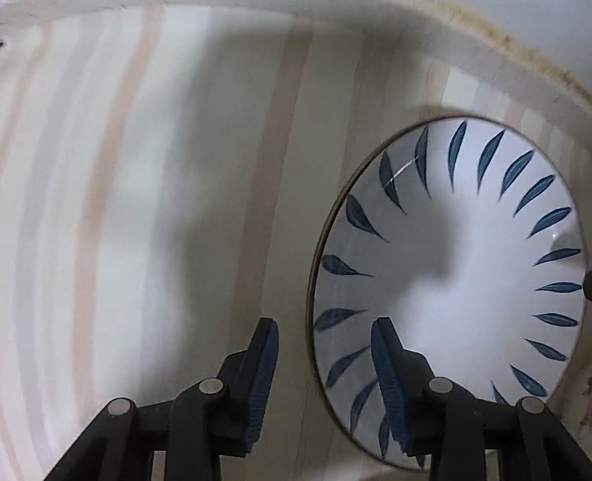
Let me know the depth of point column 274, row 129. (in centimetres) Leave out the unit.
15.5
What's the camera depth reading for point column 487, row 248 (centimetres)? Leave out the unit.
16.6
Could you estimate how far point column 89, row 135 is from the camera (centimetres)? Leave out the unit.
13.6
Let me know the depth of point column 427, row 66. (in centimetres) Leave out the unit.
17.5
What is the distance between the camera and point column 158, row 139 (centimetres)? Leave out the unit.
14.4
